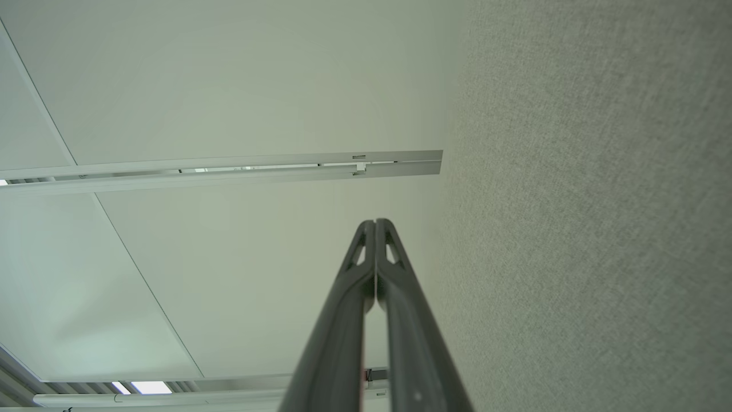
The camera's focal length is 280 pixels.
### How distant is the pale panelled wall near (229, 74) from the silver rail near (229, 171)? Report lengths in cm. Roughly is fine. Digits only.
25

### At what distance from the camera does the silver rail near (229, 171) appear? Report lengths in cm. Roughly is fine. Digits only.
78

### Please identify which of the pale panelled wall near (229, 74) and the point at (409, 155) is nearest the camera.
pale panelled wall near (229, 74)

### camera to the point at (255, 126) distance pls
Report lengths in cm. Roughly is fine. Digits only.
72

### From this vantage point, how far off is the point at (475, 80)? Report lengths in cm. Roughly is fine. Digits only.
29

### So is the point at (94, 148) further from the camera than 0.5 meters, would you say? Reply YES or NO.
YES.

